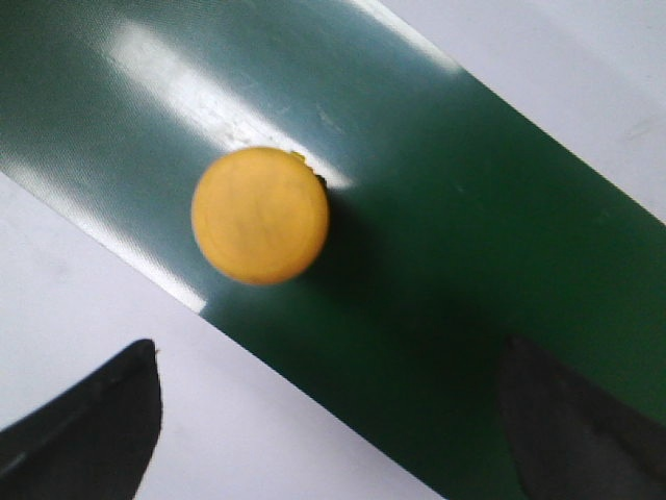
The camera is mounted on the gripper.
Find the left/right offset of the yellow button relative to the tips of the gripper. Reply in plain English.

Best guess: 21mm left.

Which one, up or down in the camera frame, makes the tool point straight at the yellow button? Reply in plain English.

Should be up.

